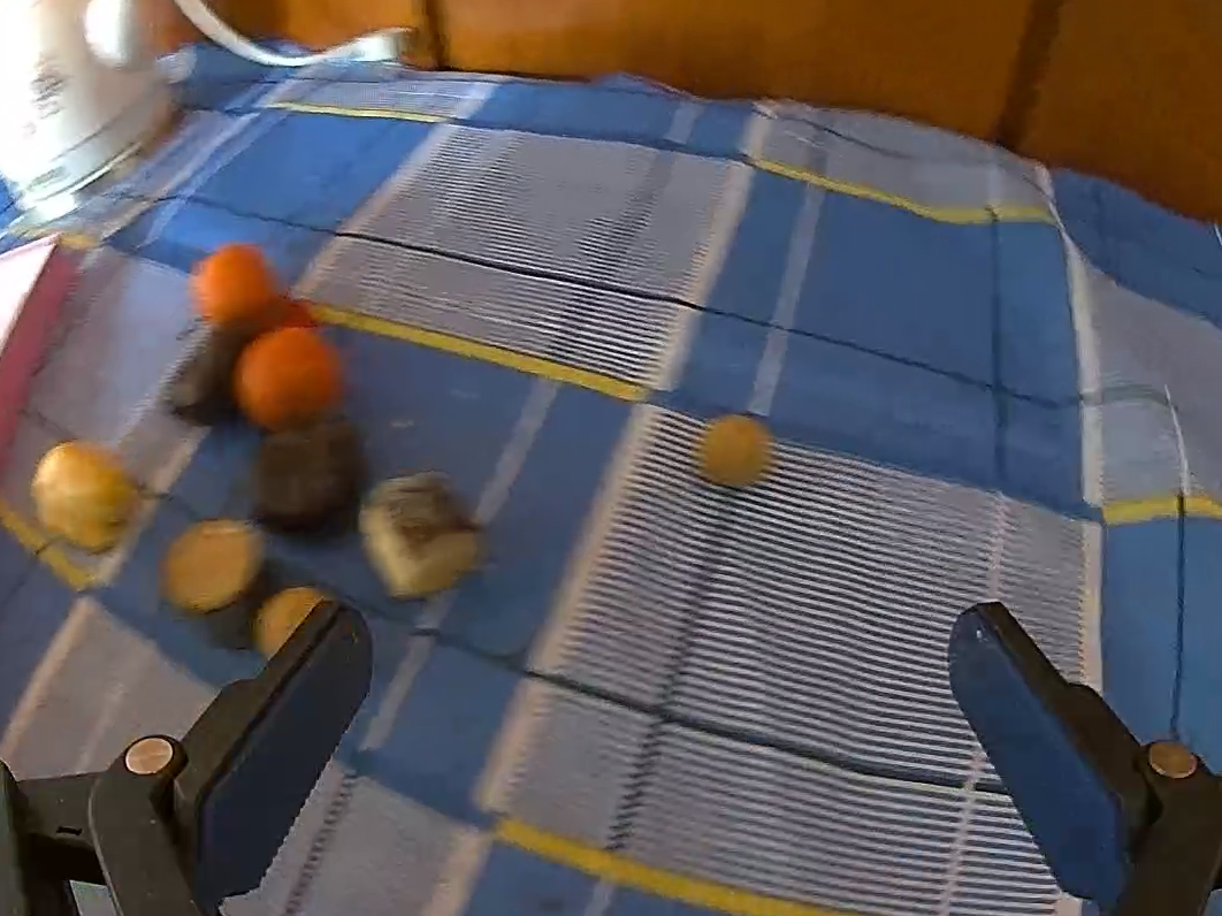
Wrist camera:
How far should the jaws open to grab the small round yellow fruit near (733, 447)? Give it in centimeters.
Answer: 2.3 centimeters.
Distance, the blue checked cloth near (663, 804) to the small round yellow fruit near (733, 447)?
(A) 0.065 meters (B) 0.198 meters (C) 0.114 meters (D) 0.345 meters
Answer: (C) 0.114 meters
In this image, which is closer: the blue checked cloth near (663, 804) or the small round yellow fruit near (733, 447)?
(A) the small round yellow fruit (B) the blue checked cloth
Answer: (B) the blue checked cloth
